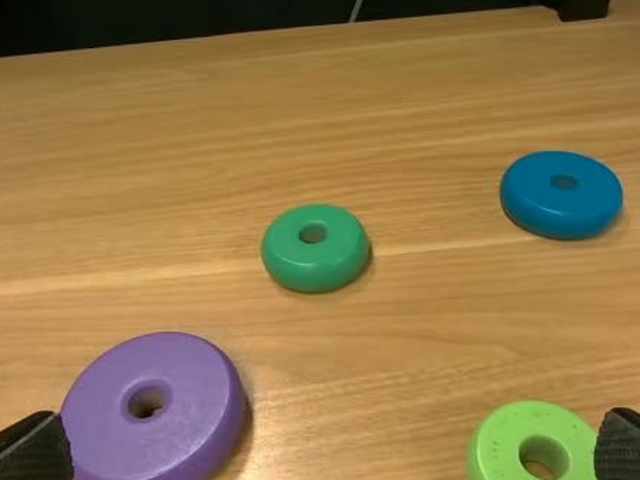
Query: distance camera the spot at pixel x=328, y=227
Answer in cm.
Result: Around 30.3 cm.
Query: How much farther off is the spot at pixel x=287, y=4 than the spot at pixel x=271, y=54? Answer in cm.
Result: 8.1 cm.
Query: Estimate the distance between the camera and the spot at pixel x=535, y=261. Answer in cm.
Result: Somewhere near 29.8 cm.
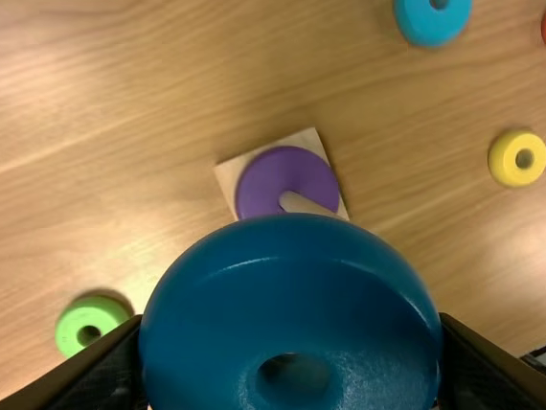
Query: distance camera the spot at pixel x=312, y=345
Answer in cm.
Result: Around 7.3 cm.
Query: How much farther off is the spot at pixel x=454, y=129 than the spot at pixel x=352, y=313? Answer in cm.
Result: 25.0 cm.
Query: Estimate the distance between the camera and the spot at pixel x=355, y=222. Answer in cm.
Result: Somewhere near 32.0 cm.
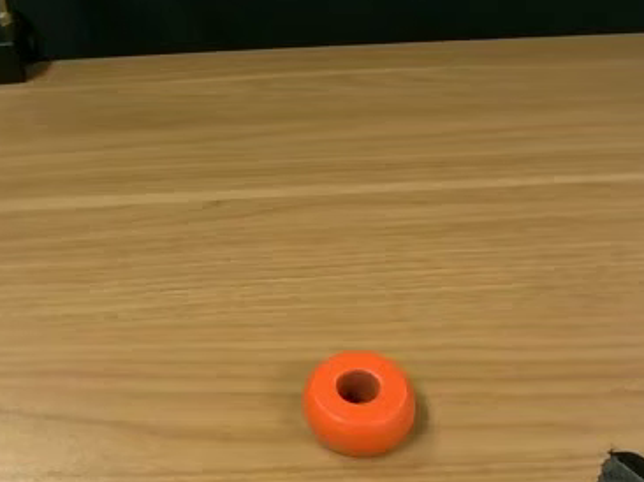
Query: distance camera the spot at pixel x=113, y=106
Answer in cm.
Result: Around 51.4 cm.
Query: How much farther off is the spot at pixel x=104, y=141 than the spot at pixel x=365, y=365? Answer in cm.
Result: 19.2 cm.
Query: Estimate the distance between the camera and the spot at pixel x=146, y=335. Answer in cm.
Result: Somewhere near 31.8 cm.
